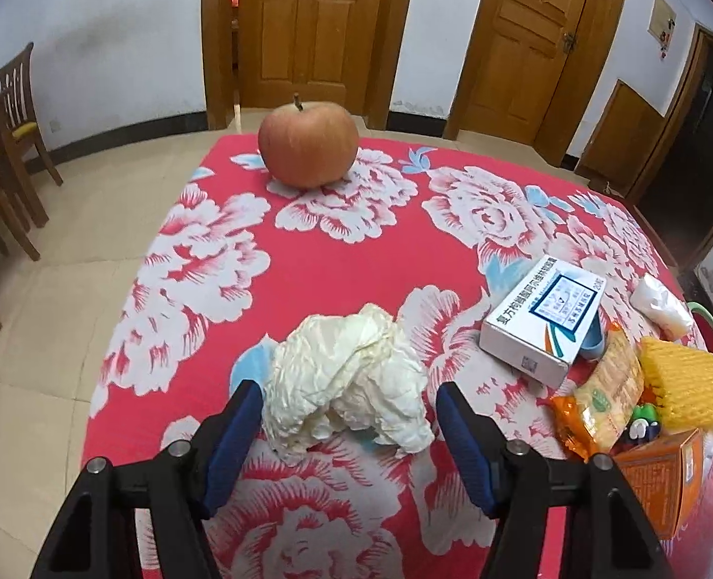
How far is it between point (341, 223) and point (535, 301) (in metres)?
0.125

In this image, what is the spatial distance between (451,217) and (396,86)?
1.565m

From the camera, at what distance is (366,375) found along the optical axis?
3.67 inches

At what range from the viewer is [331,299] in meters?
0.159

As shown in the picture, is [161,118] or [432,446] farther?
[161,118]

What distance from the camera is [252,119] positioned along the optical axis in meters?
1.550

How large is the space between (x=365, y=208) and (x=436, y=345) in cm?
10.9

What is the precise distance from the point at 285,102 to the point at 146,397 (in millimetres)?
1968

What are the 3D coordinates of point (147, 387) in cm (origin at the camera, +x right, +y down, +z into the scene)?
(-9.5, 4.4, 11.4)

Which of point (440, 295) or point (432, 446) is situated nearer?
point (432, 446)

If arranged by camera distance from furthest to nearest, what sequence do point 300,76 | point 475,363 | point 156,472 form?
1. point 300,76
2. point 475,363
3. point 156,472

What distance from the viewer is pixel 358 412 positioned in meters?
0.096

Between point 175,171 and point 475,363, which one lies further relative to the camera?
point 175,171

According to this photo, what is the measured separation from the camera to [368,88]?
1518 millimetres

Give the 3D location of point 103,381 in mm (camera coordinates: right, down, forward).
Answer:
(-122, 43, 110)

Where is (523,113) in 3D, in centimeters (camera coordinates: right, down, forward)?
(117.9, -126.2, 173.5)

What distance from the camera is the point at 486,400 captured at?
133 millimetres

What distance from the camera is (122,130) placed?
4.154 ft

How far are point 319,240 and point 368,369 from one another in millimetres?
110

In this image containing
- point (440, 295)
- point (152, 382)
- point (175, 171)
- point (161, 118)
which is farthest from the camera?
point (161, 118)

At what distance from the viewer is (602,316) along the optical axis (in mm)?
180

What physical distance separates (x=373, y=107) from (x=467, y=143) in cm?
61.7

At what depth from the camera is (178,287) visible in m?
0.151
